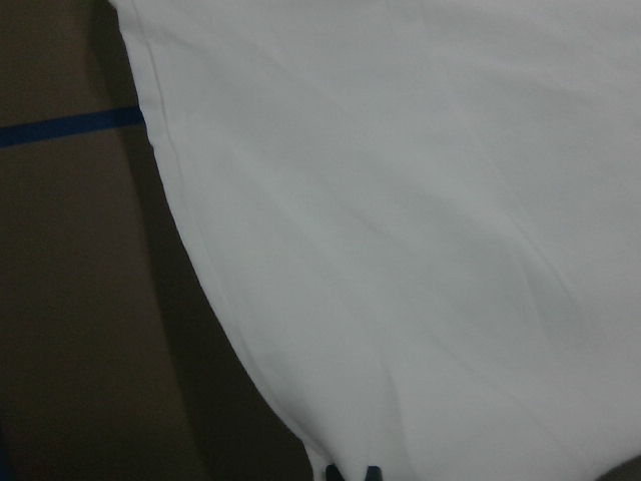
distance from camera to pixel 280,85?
I'd estimate 0.251 metres.
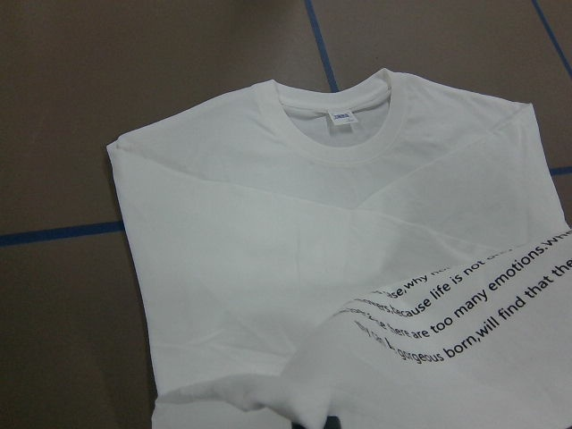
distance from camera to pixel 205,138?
I'd estimate 0.434 metres.
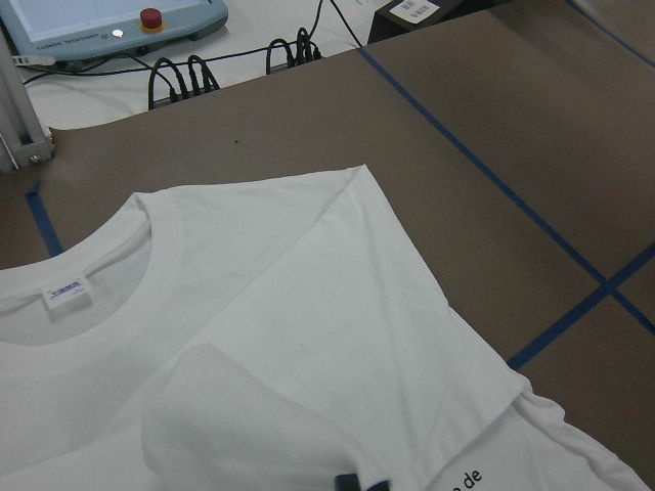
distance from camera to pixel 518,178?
I'd estimate 0.504 metres.
